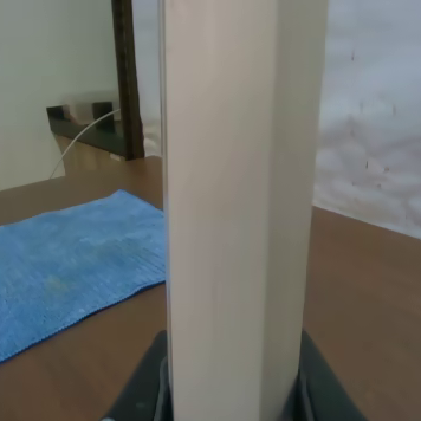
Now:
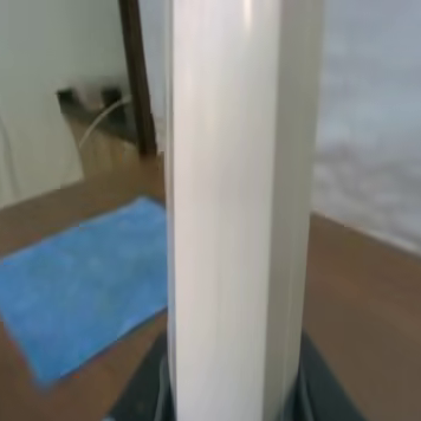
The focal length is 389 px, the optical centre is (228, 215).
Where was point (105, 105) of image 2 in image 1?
[95, 117]
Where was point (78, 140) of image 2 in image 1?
[64, 151]
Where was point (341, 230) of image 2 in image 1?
[347, 222]
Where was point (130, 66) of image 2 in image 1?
[120, 68]
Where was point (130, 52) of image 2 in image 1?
[121, 53]
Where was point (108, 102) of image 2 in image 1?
[98, 114]
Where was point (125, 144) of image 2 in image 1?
[113, 156]
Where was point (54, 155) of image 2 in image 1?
[40, 173]
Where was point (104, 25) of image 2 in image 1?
[101, 45]
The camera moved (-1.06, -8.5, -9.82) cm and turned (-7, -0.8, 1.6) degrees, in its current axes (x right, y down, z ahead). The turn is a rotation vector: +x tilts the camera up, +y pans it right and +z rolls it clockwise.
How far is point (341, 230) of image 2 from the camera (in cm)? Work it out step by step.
Match in image 1: (347, 222)
Lens distortion: small
Without the rotation = (347, 222) rotated by (7, 0.8, -1.6) degrees = (353, 171)
Disparity in y = 171 − 230 = -59 px
Pixels from centre = 171 − 215 = -44 px
Depth = (focal length × move down − pixels from centre × move ahead) ÷ disparity = (389 × (-8.5) − (-44) × (-9.82)) ÷ (-59) = (-3306.5 − 432.08) ÷ (-59) = -3738.58 ÷ (-59) = 63.4 cm
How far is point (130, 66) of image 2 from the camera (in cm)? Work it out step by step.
Match in image 1: (120, 68)
Lens distortion: small
Without the rotation = (120, 68) rotated by (7, 0.8, -1.6) degrees = (115, 15)
Disparity in y = 15 − 66 = -51 px
Pixels from centre = 15 − 215 = -200 px
Depth = (focal length × move down − pixels from centre × move ahead) ÷ disparity = (389 × (-8.5) − (-200) × (-9.82)) ÷ (-51) = (-3306.5 − 1964) ÷ (-51) = -5270.5 ÷ (-51) = 103.3 cm
